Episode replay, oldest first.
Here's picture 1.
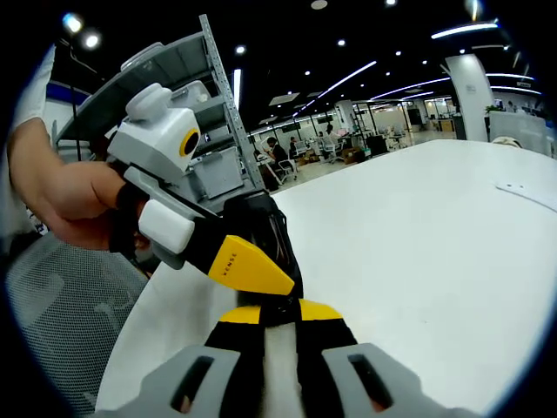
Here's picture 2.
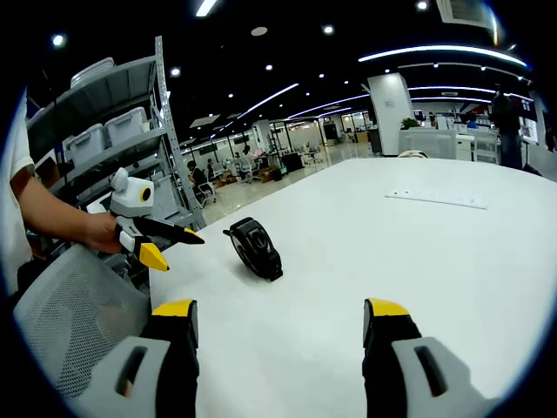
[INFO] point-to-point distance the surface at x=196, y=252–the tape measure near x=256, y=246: 0.245 m
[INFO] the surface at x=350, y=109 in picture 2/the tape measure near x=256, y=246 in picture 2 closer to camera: the tape measure near x=256, y=246 in picture 2
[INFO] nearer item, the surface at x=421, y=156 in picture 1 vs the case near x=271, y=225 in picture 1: the case near x=271, y=225 in picture 1
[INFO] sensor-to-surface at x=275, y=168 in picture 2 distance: 4.625 m
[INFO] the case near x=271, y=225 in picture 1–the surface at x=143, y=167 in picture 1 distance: 0.105 m
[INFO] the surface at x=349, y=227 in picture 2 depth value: 0.350 m
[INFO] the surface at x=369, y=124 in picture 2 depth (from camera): 4.826 m
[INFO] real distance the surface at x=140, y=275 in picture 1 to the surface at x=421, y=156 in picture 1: 0.747 m
